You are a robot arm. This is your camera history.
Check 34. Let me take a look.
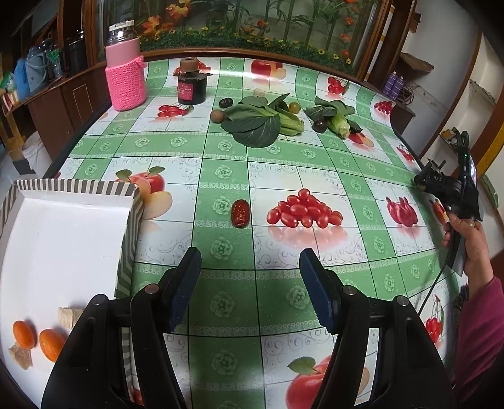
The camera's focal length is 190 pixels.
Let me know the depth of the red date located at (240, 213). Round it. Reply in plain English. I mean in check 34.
Depth: 19 centimeters.

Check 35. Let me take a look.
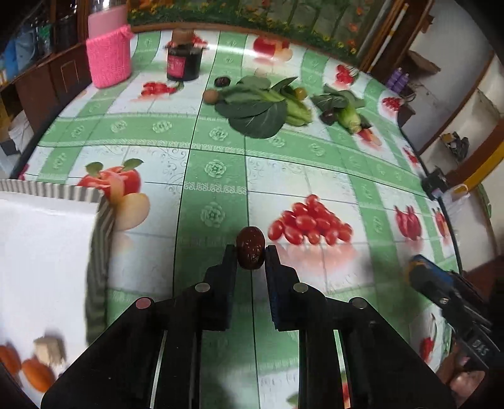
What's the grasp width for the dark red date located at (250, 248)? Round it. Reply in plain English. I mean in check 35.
About 2 centimeters, judging by the image.

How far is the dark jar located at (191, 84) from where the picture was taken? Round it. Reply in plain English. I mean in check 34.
It's roughly 29 centimeters from the lens.

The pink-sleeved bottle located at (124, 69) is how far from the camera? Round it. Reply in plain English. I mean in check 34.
It's 23 centimeters away.

